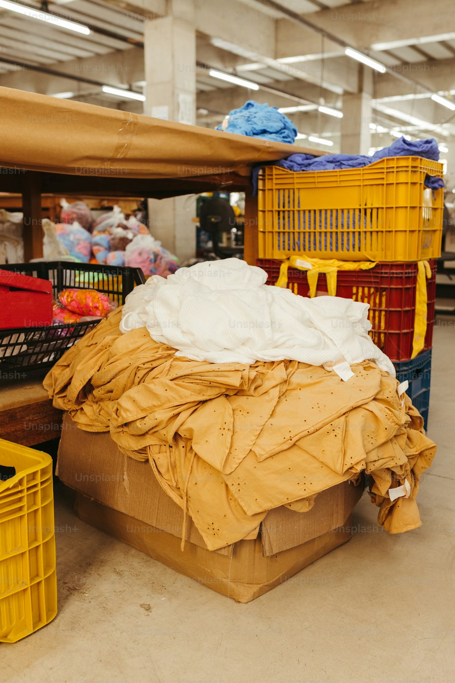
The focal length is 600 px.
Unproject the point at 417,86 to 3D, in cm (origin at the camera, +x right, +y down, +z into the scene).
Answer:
(447, -600, 1399)

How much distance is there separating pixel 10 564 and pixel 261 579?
0.71 meters

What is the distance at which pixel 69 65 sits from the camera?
478 inches

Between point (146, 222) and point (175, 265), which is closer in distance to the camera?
point (175, 265)

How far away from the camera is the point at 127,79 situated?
12.0 metres

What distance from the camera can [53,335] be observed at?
87.1 inches

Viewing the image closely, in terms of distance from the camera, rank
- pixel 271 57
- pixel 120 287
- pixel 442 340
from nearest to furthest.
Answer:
pixel 120 287 < pixel 442 340 < pixel 271 57

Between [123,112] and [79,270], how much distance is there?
3.41 ft

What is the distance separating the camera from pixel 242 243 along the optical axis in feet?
30.4

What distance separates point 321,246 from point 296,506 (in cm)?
150

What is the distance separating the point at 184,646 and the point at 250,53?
9936 mm

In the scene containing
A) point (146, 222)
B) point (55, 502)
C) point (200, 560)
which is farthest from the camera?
point (146, 222)

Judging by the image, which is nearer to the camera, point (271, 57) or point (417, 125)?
point (271, 57)

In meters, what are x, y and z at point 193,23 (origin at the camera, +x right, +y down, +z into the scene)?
(-0.44, -4.08, 7.66)

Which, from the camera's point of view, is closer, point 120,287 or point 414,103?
point 120,287

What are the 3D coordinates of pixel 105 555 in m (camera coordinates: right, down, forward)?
(-0.41, 0.72, 2.00)

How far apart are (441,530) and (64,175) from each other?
108 inches

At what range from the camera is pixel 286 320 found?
6.31ft

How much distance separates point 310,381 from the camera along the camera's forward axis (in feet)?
5.91

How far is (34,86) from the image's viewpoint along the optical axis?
42.6 feet

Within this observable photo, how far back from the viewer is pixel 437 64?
12.7 meters

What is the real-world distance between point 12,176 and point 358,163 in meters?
2.06

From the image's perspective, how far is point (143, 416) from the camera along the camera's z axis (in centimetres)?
174
